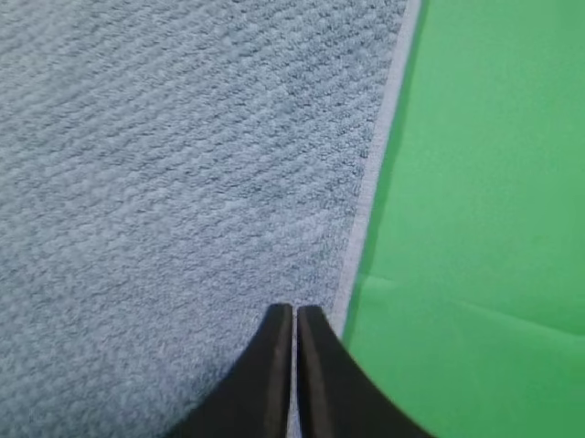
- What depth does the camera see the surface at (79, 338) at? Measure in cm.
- Around 21 centimetres.
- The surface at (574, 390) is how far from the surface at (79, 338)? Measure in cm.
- 22 centimetres or so.
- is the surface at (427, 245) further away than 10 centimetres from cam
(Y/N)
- Y
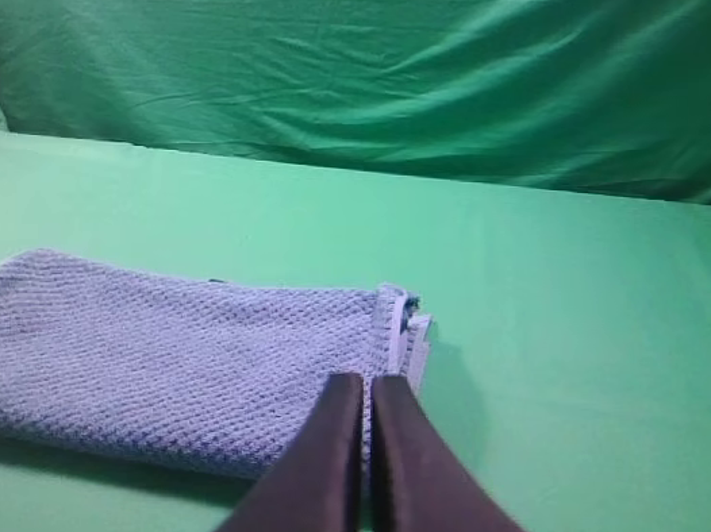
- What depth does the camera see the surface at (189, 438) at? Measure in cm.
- Around 47 centimetres.
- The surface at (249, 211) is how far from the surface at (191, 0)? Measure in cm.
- 30 centimetres or so.
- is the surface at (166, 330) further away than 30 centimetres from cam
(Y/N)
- Y
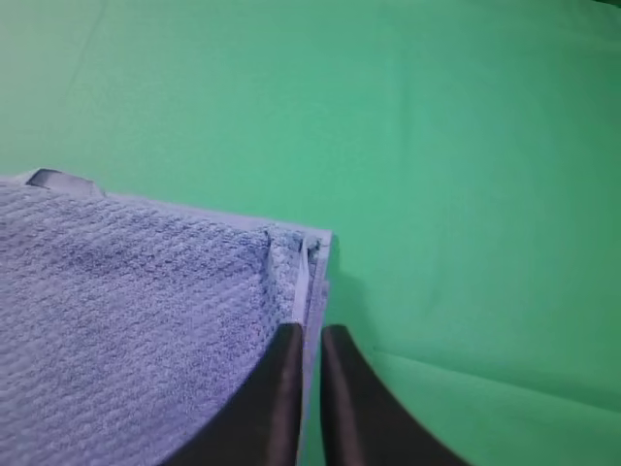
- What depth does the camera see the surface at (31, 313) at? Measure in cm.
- Around 31 centimetres.
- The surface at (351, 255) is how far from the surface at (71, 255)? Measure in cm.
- 19 centimetres or so.
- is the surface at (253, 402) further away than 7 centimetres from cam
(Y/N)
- Y
